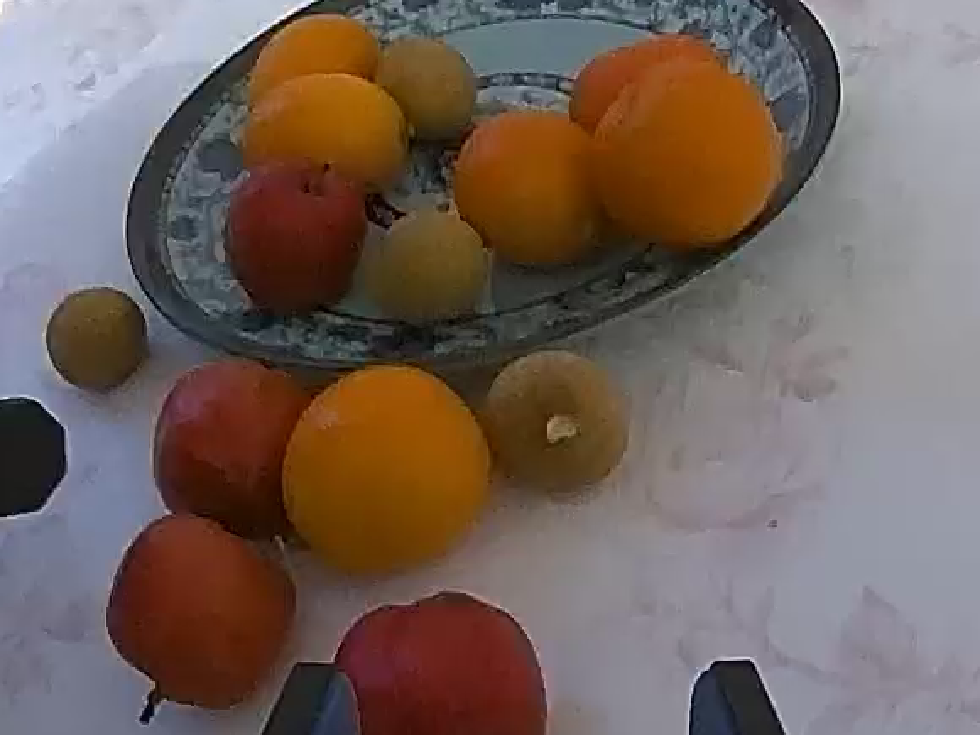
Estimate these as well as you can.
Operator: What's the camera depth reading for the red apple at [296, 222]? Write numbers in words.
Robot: twenty-one centimetres
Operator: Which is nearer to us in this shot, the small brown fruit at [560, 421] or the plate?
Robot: the small brown fruit
